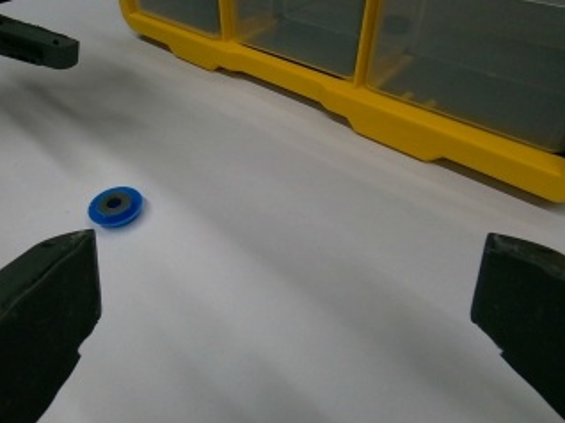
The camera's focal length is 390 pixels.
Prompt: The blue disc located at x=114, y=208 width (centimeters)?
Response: roughly 3 centimeters

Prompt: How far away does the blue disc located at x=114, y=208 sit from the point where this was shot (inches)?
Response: roughly 8 inches

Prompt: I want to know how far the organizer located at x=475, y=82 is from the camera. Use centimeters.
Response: roughly 20 centimeters

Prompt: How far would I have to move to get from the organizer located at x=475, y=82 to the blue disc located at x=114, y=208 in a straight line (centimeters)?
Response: roughly 21 centimeters

